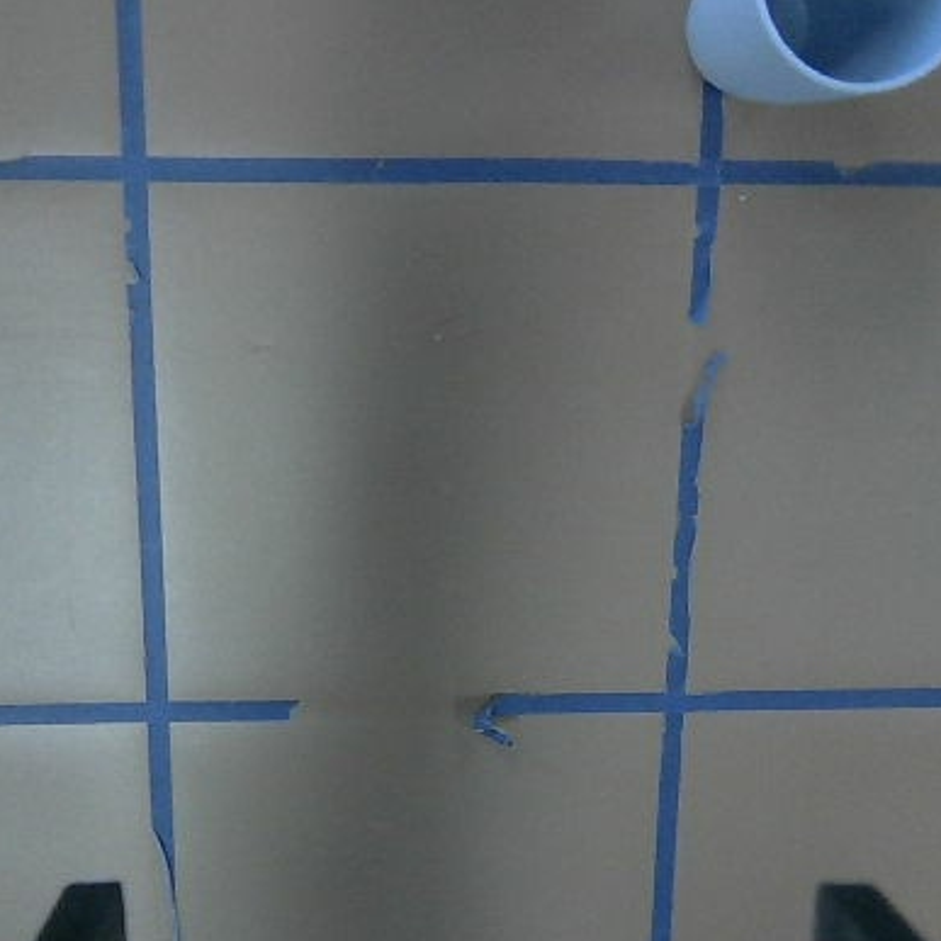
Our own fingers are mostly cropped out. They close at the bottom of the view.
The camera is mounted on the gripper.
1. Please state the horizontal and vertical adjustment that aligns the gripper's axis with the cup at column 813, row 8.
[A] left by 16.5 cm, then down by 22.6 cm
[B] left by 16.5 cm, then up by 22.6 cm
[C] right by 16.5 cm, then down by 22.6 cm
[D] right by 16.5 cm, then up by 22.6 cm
D
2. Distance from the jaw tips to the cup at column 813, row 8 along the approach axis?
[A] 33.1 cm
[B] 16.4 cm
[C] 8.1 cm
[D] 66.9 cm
A
